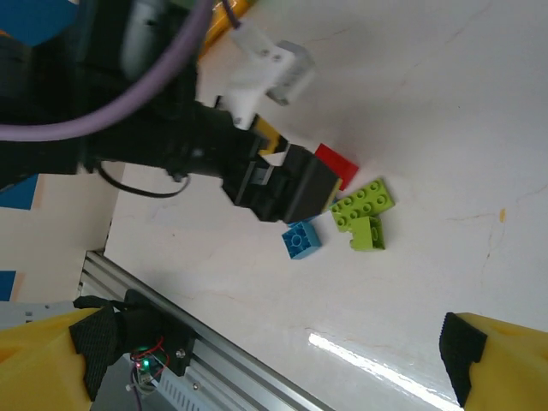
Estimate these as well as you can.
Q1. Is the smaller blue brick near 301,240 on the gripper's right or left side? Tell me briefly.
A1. The smaller blue brick near 301,240? right.

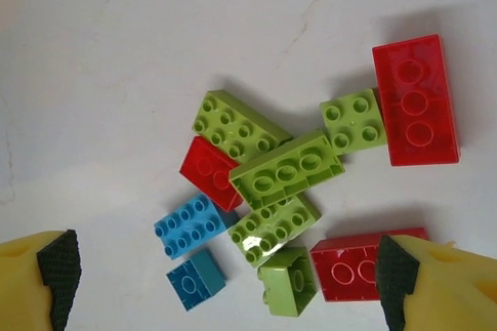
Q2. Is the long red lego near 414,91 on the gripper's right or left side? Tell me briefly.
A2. The long red lego near 414,91? right.

